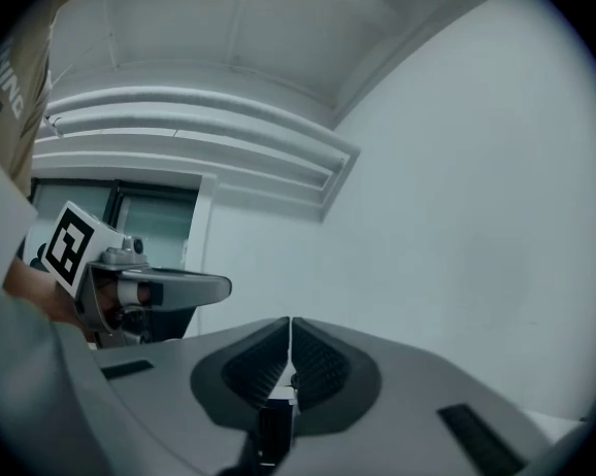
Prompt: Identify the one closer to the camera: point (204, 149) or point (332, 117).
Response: point (204, 149)

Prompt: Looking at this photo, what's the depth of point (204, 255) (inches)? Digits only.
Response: 38.7

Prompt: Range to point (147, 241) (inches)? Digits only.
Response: 40.9

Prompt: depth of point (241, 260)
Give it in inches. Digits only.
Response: 42.5

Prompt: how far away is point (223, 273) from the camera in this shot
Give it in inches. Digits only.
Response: 40.0

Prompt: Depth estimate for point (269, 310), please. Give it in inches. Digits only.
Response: 43.1

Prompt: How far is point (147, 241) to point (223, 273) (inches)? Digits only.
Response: 32.4

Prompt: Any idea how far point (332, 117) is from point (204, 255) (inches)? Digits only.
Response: 81.8

